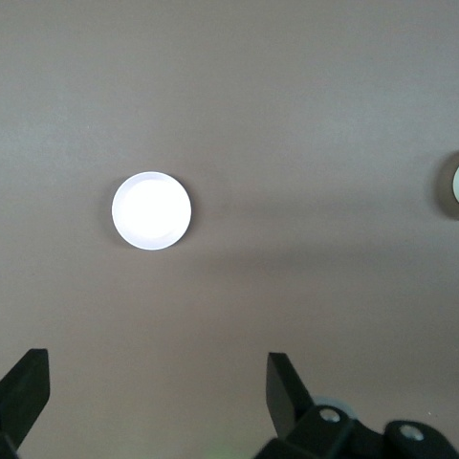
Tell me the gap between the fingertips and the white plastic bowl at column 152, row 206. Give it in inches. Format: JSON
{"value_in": 17.6}
